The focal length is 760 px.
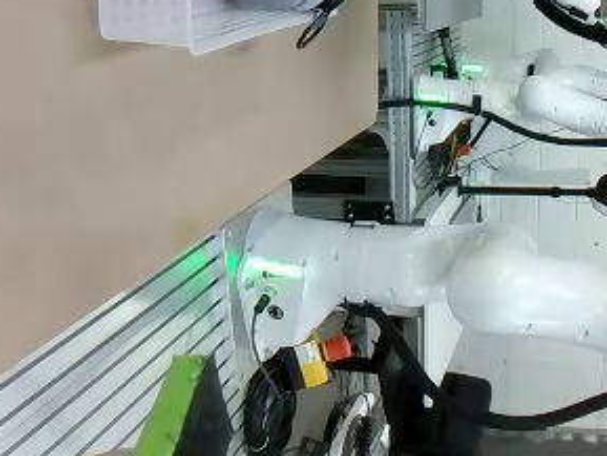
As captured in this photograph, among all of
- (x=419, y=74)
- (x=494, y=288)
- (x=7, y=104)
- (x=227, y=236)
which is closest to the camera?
(x=7, y=104)

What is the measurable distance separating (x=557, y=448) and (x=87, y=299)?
3885 millimetres

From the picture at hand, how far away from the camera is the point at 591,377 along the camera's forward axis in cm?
366.0

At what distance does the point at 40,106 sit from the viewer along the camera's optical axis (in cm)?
43.3

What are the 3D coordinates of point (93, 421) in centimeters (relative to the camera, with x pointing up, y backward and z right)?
(-19.9, -74.2, -21.4)

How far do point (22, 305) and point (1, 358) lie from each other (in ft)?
0.113

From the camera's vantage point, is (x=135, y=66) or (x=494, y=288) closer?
(x=135, y=66)

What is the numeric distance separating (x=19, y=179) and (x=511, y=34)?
3168mm

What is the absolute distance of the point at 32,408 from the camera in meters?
0.649

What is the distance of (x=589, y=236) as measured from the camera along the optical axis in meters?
3.479

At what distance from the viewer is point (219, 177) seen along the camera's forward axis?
661 millimetres

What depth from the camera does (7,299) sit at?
1.372 feet

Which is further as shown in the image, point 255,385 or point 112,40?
point 255,385

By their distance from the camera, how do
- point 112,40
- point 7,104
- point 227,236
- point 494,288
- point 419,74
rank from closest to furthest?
point 7,104 → point 112,40 → point 494,288 → point 227,236 → point 419,74

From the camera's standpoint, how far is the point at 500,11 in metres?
3.249

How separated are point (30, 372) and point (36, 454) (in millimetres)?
79

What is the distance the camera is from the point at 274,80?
0.748 metres

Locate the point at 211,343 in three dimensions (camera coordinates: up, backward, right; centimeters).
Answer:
(-15.3, -99.5, -12.2)

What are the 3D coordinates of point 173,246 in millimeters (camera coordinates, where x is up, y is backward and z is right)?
(-16, -593, -102)

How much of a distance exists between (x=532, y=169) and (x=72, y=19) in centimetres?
307.9

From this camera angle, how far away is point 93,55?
0.473m

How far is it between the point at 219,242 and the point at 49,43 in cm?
59.4

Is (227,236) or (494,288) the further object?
(227,236)
